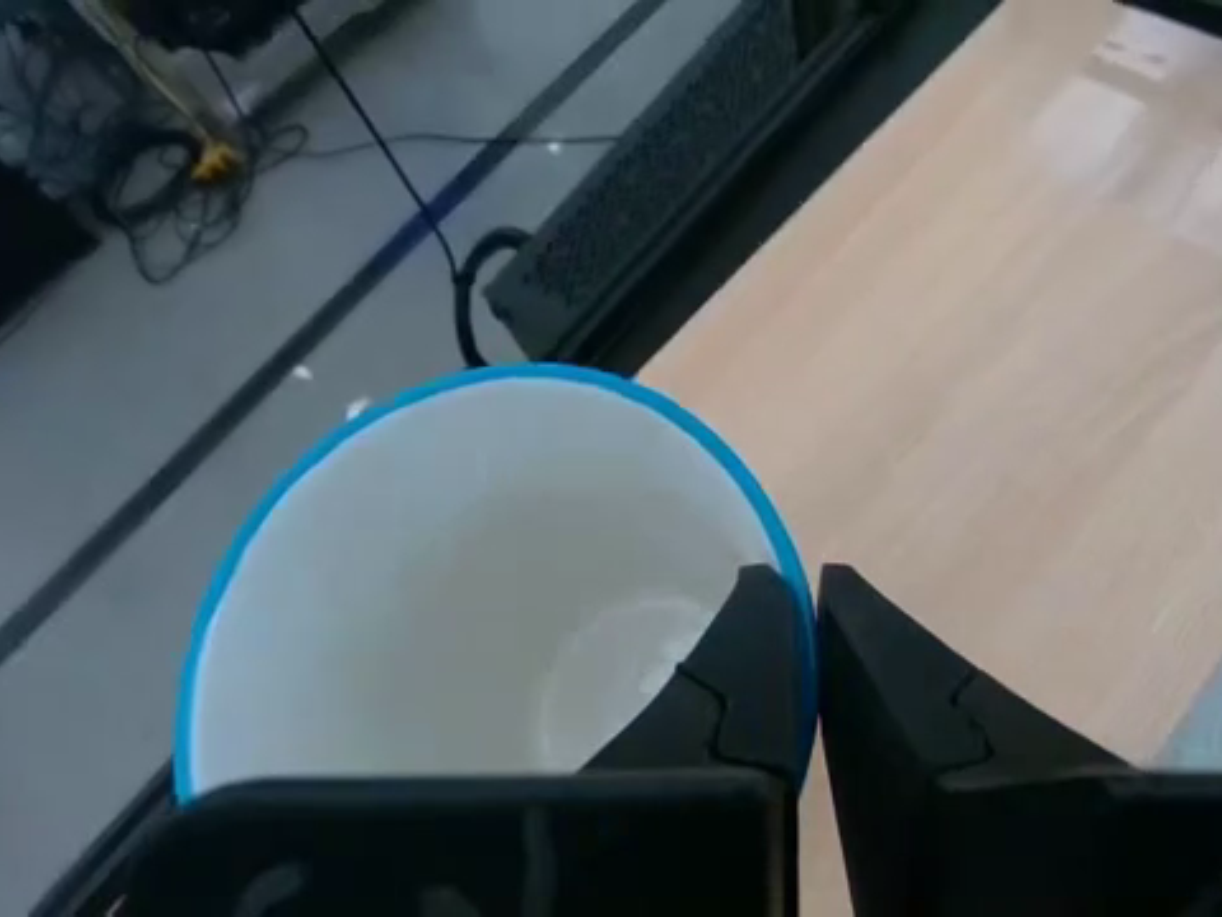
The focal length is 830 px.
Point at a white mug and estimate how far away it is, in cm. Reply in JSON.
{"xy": [474, 582], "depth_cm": 13.6}
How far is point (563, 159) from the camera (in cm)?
179.3
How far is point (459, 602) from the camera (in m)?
0.136
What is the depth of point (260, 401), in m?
1.621
